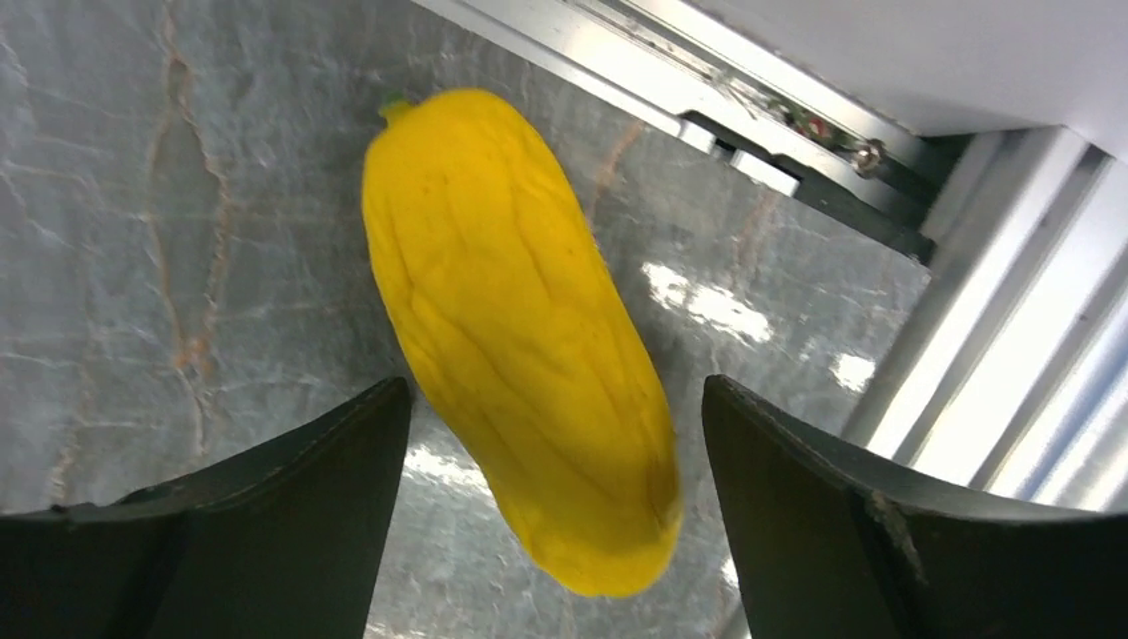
Confirm or deny: the yellow corn cob at pixel (512, 321) is wider than 0.9 inches.
A) No
B) Yes

B) Yes

how long is the thing, the yellow corn cob at pixel (512, 321)
A) 3 inches
B) 4 inches

B) 4 inches

Camera-to-yellow corn cob at pixel (512, 321) range?
A) 6 inches
B) 4 inches
C) 12 inches
D) 9 inches

B) 4 inches

